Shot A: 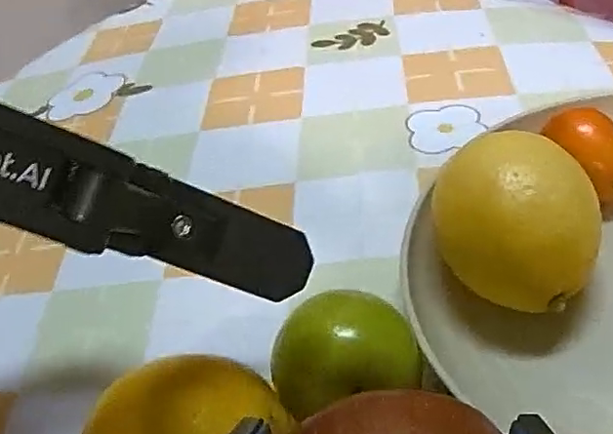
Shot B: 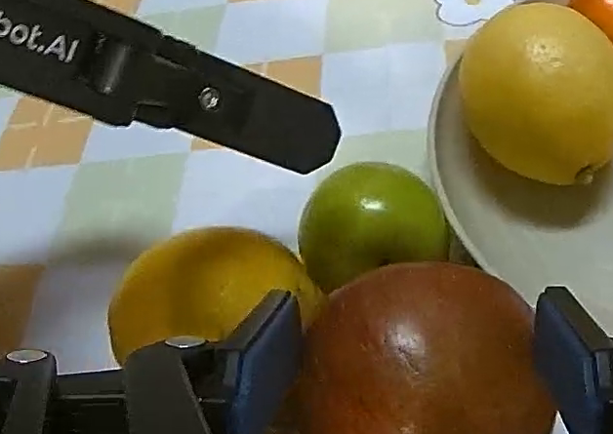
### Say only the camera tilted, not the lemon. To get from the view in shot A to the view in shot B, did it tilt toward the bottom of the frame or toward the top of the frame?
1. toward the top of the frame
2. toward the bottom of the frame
2.

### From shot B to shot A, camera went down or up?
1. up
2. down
1.

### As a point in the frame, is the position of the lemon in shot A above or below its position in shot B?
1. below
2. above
1.

